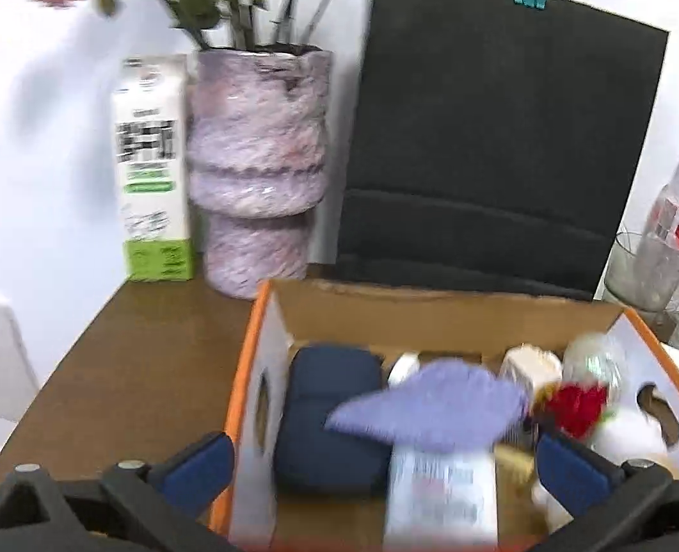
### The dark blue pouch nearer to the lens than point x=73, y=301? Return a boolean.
True

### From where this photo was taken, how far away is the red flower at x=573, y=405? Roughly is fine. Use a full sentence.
The red flower at x=573, y=405 sits 31cm from the camera.

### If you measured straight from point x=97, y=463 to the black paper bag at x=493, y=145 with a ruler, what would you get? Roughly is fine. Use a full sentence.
Between point x=97, y=463 and the black paper bag at x=493, y=145, the distance is 40cm.

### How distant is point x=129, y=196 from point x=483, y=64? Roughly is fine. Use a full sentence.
The distance from point x=483, y=64 to point x=129, y=196 is 35cm.

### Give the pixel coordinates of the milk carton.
x=151, y=171

